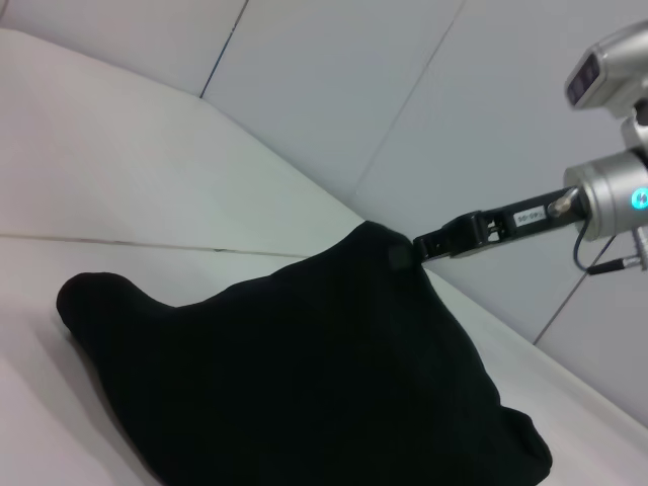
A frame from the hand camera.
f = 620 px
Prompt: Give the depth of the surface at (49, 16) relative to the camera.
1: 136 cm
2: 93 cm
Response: 2

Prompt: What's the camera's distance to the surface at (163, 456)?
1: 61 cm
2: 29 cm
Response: 2

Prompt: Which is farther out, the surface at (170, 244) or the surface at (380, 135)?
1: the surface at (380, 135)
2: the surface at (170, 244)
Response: 1

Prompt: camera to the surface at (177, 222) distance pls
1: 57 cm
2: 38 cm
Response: 1

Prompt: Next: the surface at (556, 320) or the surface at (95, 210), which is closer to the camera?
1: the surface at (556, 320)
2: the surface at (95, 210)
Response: 2

